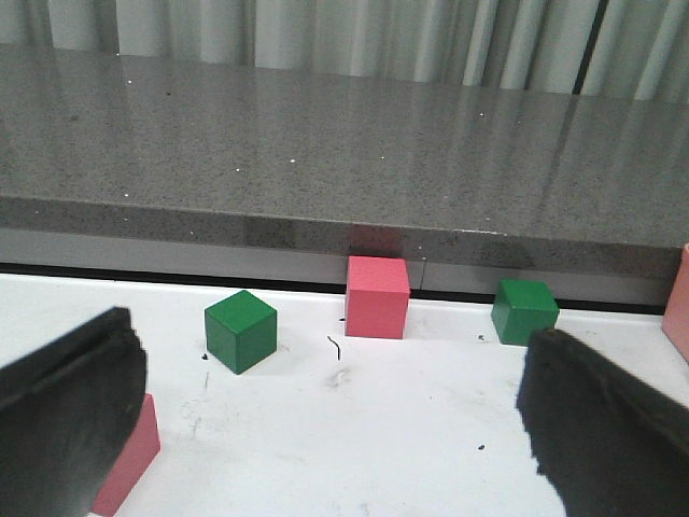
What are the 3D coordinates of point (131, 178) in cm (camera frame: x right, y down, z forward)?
(-23.8, -6.3, 59.1)

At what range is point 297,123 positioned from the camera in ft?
2.630

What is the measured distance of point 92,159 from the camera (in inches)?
24.56

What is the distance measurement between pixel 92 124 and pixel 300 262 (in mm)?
374

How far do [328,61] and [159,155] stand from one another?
56.6 centimetres

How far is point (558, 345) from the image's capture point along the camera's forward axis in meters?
0.089

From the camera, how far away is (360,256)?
553 mm

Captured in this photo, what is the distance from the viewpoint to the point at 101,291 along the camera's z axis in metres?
0.564

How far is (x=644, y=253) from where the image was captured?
0.561m

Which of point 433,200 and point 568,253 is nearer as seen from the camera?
point 568,253

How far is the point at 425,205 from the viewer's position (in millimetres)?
595

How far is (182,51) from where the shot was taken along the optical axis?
110.6cm

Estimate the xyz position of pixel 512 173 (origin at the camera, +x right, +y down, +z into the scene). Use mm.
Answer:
(220, -80, 695)

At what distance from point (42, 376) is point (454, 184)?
609 mm

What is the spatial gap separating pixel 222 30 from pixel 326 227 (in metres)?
0.697

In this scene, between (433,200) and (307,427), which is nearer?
(307,427)

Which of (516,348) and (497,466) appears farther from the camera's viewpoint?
(516,348)

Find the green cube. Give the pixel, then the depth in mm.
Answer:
(523, 311), 521 mm
